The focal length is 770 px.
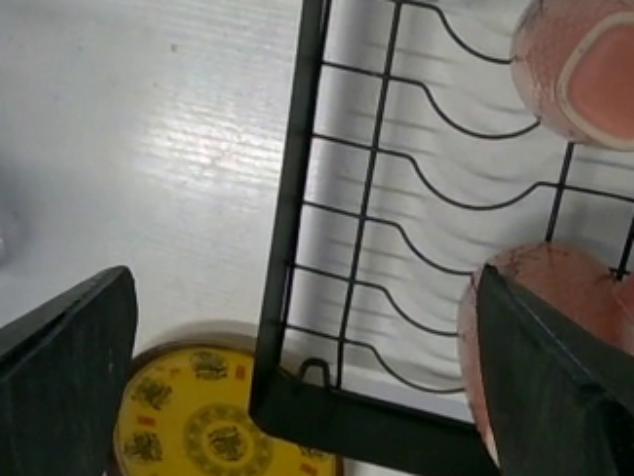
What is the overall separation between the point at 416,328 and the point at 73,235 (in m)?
0.204

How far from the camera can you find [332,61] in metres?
0.366

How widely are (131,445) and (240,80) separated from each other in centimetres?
23.9

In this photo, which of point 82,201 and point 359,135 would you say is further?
point 82,201

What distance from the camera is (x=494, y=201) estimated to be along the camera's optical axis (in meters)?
0.371

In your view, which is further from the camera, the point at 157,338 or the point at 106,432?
the point at 157,338

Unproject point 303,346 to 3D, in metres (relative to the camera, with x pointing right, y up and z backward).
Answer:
(-0.007, -0.059, -0.424)

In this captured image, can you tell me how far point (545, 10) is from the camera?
0.292 m

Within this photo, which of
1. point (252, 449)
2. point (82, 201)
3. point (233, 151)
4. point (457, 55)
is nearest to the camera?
point (457, 55)

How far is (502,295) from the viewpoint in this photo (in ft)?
0.417

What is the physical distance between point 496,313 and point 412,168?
0.828 ft

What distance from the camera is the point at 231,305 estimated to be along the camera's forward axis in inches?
17.39

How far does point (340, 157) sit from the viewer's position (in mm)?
383

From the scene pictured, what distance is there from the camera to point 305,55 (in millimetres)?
338

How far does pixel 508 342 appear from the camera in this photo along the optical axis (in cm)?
12.1

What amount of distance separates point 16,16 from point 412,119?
0.221m

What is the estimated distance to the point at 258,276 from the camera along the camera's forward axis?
43.2 centimetres

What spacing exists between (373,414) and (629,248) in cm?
15.5

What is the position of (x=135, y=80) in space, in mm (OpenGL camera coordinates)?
(-97, 84, -407)

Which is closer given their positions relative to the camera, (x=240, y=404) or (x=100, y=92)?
(x=100, y=92)

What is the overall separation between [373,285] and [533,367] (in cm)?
29.5

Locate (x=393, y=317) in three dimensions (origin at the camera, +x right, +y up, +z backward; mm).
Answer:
(40, -41, -406)

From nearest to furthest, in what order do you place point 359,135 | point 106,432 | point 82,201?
point 106,432, point 359,135, point 82,201
